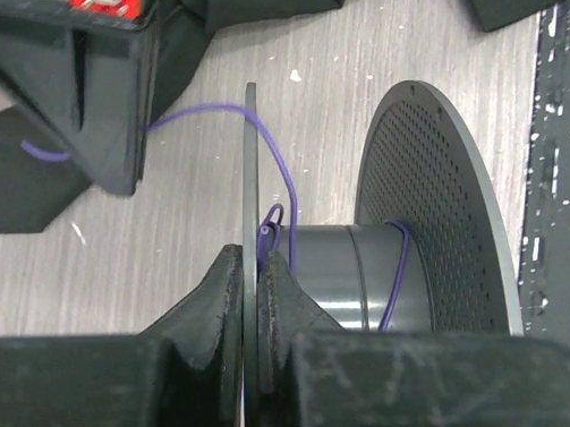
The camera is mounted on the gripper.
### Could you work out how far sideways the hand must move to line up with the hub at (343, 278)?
3 centimetres to the right

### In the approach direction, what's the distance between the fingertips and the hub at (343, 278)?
1 centimetre

